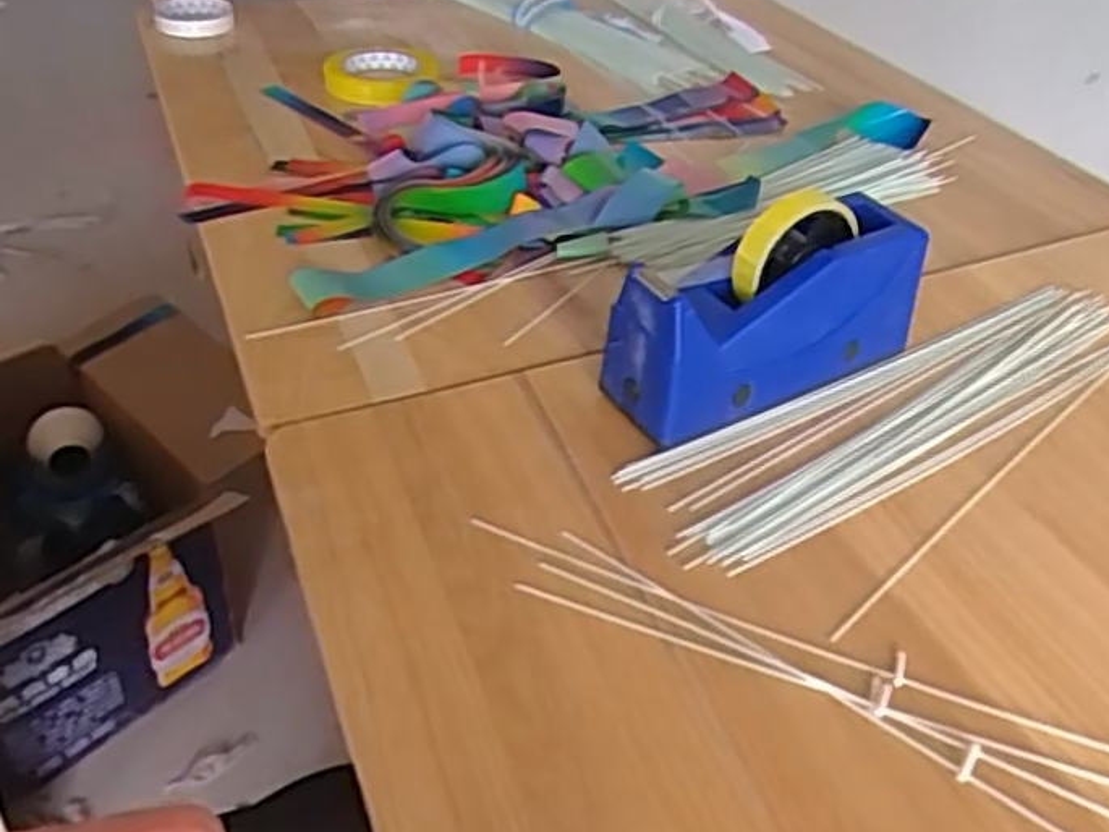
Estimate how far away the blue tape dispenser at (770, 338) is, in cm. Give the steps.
Opposite edges: (599, 374), (923, 270)
Actual size ~ 20.8 cm
Apparent size = sqrt((923 - 599)**2 + (374 - 270)**2) = 340 px
Focal length ~ 1020 px
Depth = focal length * actual size / apparent size = 1020 * 20.8 / 340 = 62.4 cm
